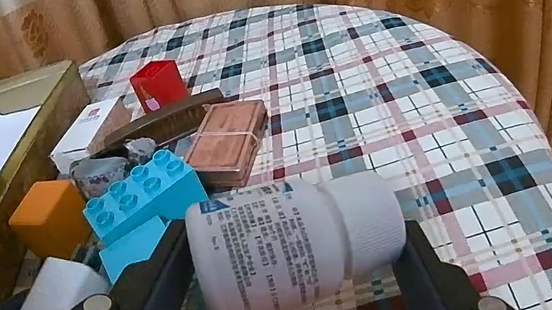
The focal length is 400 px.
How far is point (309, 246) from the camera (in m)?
0.093
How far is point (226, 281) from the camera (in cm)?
8.8
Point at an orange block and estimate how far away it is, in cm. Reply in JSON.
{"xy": [50, 222], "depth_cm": 19.8}
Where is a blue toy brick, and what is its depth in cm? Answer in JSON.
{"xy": [132, 248], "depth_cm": 17.3}
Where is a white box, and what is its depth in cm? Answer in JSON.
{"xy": [100, 118], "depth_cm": 30.9}
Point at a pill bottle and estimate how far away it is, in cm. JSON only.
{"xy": [271, 248], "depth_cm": 9.2}
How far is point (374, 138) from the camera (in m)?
0.240
